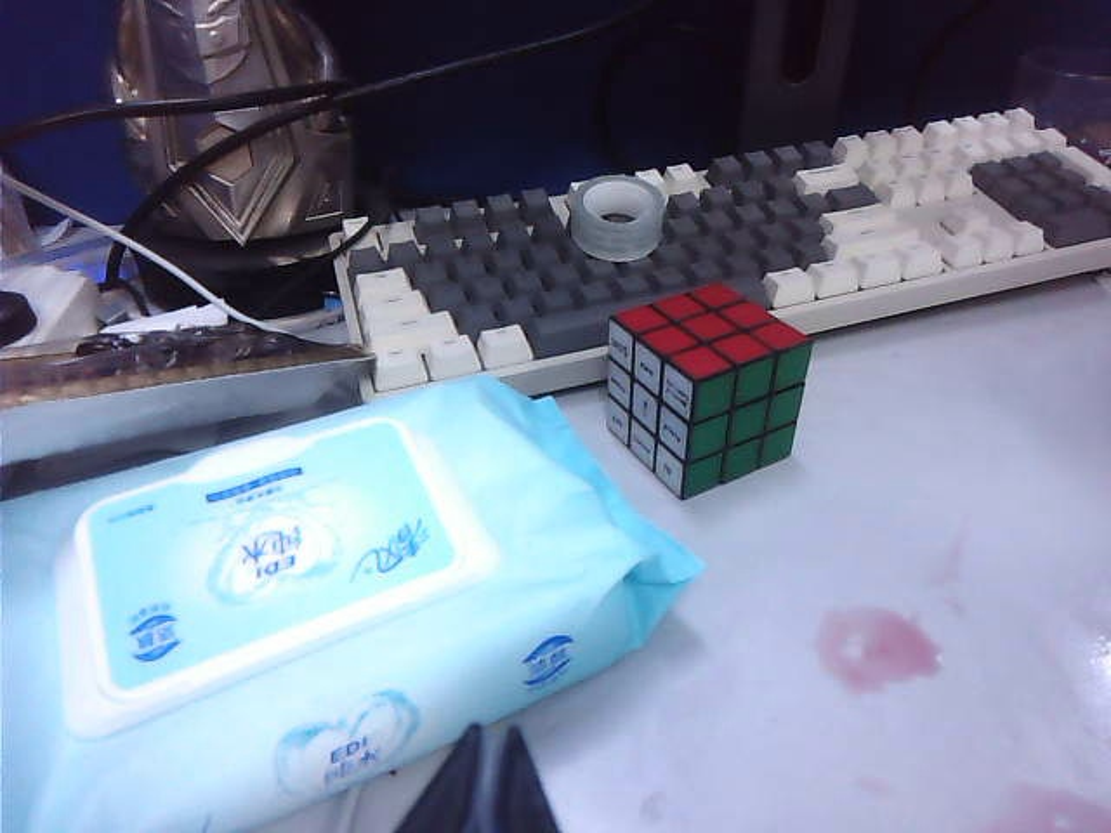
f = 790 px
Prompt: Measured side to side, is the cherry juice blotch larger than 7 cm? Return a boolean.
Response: false

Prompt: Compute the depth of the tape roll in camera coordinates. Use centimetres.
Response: about 41.1 cm

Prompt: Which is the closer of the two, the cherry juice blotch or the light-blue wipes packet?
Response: the light-blue wipes packet

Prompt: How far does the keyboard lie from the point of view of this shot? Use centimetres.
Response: about 39.8 cm

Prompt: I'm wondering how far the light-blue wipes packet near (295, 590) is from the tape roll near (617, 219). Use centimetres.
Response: about 27.1 cm

